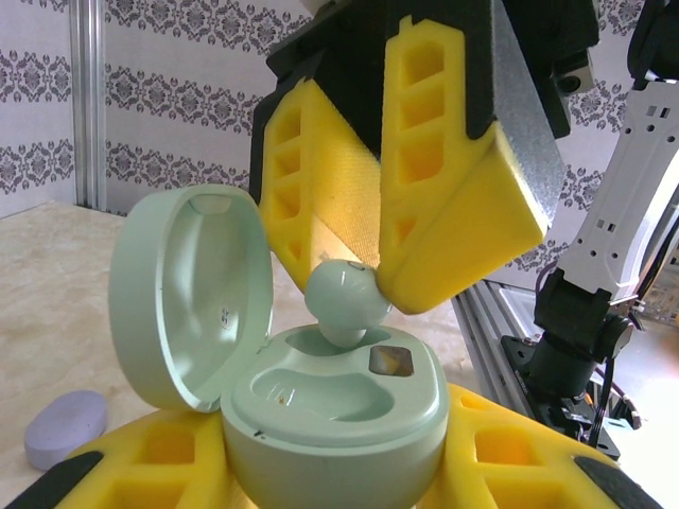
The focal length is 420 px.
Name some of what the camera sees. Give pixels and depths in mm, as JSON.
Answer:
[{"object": "mint earbud", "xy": [342, 298], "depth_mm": 86}, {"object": "lid", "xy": [196, 287], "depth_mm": 81}]

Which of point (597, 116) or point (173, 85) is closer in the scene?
point (597, 116)

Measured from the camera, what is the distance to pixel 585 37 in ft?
0.36

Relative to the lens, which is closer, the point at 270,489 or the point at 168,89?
the point at 270,489

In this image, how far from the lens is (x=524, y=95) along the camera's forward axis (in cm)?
9.3

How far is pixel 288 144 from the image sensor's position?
0.383ft

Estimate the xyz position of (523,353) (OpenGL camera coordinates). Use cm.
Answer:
(25.3, -12.7, -55.0)

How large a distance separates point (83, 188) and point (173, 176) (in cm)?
17.2

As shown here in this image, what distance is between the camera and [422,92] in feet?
0.29

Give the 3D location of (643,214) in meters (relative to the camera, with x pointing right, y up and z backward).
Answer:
(0.279, 0.039, -0.370)

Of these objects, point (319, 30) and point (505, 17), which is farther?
point (319, 30)

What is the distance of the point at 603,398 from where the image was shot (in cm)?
40.8

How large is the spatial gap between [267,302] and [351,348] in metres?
0.03

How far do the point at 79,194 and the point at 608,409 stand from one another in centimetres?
90.9

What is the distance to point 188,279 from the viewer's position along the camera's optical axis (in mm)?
78

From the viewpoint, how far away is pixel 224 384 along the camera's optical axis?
7.6cm

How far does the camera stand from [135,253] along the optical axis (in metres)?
0.06

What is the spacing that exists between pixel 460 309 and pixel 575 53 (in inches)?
23.57
